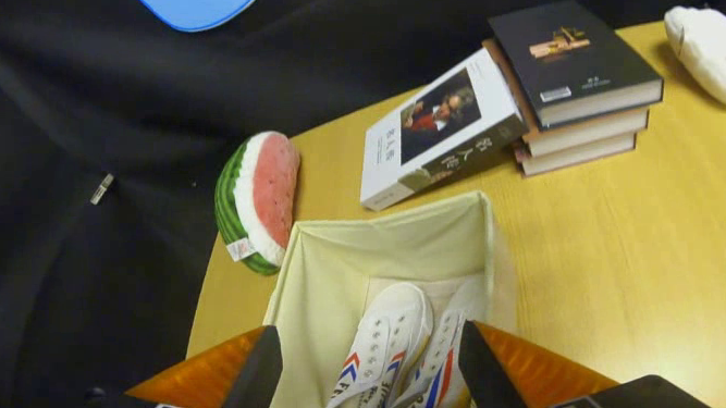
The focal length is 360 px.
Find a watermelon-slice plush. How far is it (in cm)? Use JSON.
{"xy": [258, 199], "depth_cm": 55.3}
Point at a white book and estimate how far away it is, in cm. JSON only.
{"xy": [441, 140], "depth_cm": 45.1}
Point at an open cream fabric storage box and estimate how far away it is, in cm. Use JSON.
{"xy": [374, 244], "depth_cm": 35.7}
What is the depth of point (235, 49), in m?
0.68
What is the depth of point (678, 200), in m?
0.31
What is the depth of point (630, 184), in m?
0.36
